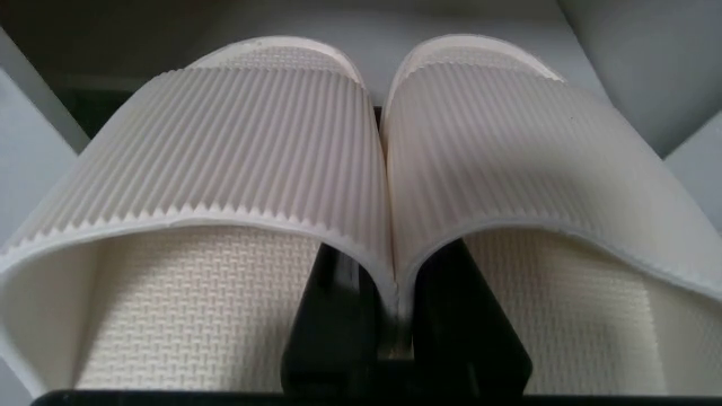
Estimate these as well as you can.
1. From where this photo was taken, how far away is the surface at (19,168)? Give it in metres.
0.188 meters
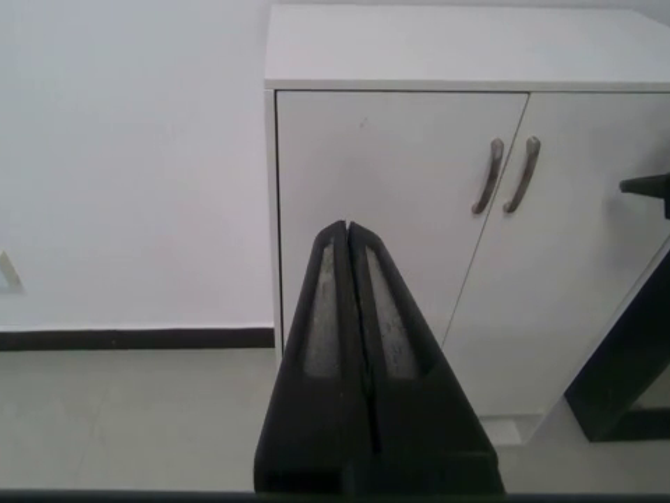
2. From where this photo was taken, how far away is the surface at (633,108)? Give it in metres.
0.528 meters
